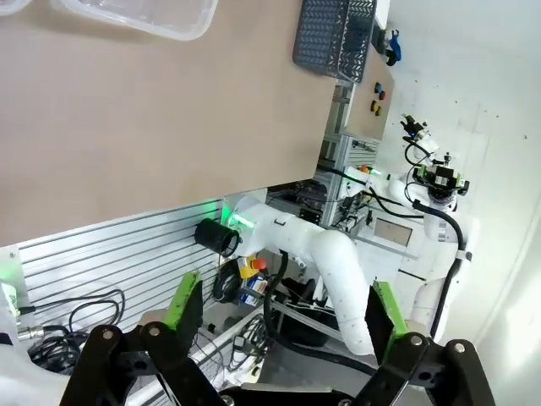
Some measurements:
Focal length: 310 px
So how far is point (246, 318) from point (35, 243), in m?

0.828

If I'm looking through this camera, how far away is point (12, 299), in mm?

383

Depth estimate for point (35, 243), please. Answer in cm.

43.6

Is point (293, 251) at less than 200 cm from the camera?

Yep.

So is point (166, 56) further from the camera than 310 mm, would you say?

Yep.

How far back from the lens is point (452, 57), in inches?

104.8

